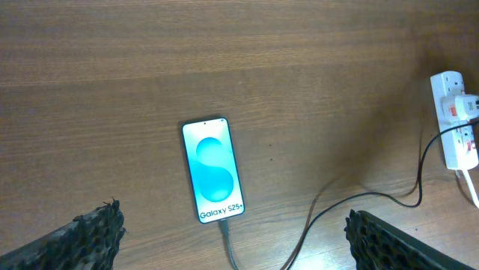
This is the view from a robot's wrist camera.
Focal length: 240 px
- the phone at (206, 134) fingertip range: 30cm
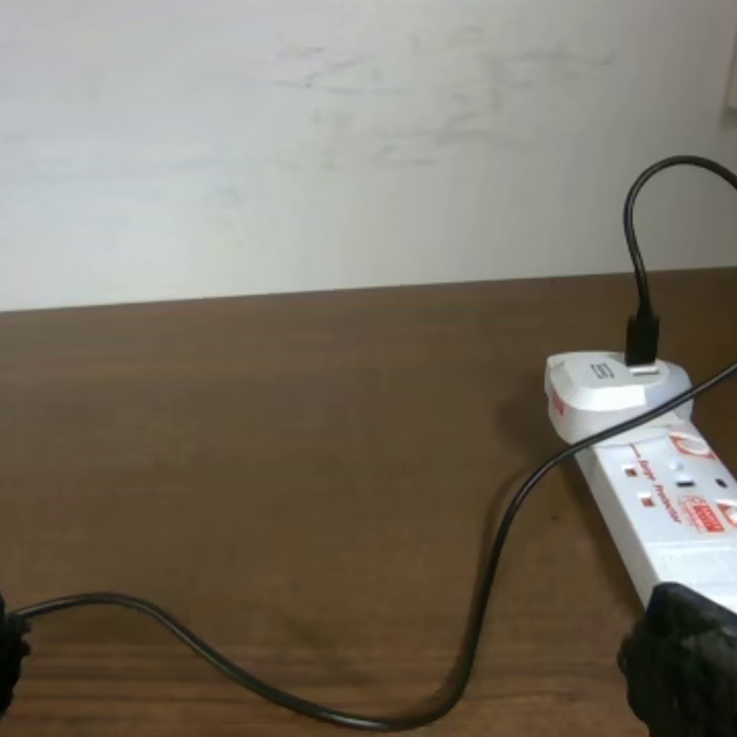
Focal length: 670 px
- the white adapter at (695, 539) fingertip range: 26cm
